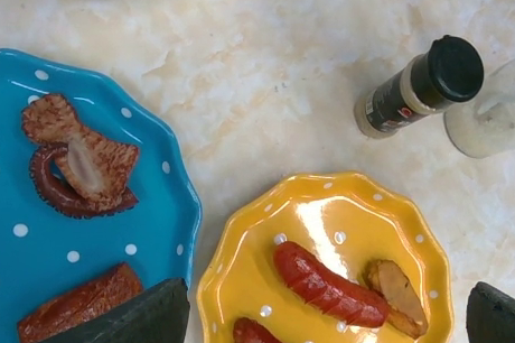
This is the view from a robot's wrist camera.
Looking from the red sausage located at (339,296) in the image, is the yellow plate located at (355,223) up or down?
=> Up
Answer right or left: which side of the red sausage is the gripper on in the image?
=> Left
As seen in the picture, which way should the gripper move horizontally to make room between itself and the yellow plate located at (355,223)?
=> Left
